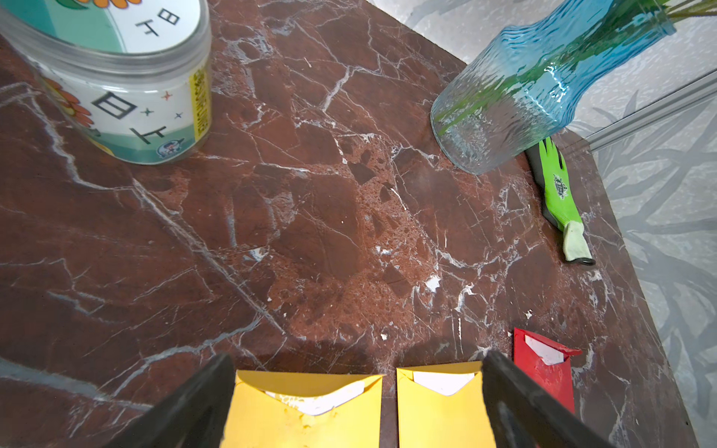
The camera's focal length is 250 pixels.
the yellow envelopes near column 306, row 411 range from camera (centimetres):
17.0
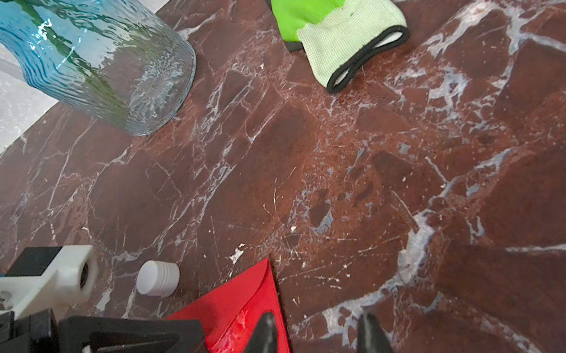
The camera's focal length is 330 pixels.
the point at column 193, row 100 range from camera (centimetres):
36.4
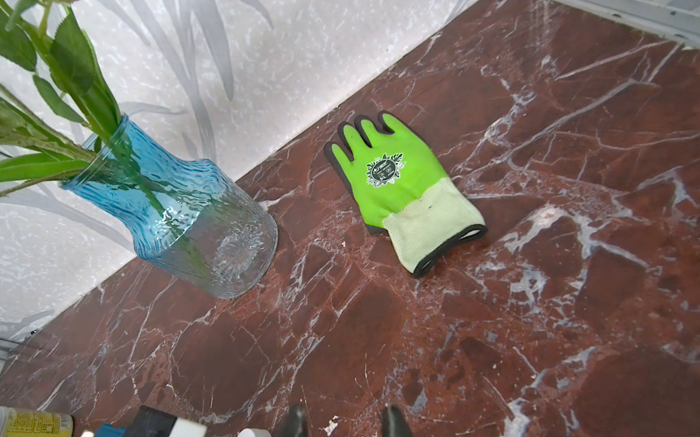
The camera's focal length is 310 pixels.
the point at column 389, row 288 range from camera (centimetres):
28.7
